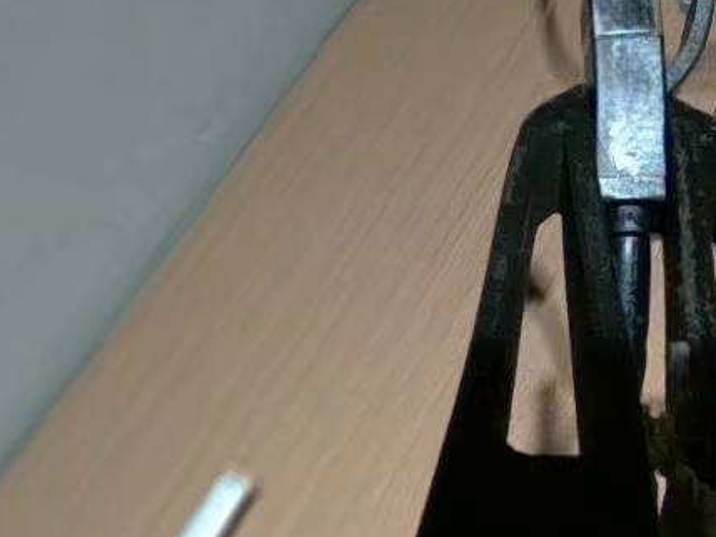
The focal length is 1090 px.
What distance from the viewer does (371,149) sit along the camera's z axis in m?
0.572

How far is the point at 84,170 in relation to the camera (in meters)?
0.533

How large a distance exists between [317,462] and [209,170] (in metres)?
0.187

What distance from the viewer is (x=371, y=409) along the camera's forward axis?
0.483 metres

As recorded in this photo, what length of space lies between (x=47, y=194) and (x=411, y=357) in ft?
0.597

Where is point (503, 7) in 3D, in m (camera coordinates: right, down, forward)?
(0.081, -0.146, 0.596)

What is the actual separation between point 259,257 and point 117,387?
3.53 inches

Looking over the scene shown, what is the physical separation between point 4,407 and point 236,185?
154mm

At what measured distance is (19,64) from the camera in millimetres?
488

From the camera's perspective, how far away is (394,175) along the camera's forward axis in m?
0.555

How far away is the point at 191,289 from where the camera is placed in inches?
22.10

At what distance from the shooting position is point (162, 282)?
1.876ft

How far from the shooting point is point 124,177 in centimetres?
55.1

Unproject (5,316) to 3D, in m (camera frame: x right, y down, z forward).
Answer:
(-0.156, 0.020, 0.525)

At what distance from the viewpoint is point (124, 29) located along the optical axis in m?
0.523

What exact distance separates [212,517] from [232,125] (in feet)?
0.716

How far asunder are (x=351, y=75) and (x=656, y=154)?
1.690ft

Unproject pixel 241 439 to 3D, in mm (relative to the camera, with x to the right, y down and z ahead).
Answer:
(-49, 74, 500)
